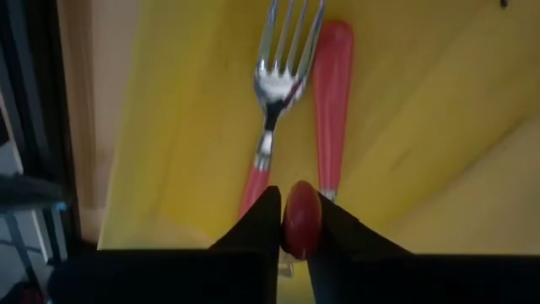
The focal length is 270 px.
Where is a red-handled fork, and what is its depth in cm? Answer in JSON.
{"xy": [301, 214], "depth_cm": 7.6}
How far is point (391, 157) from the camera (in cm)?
16.6
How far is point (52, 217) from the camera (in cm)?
20.7
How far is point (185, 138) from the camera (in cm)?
16.5
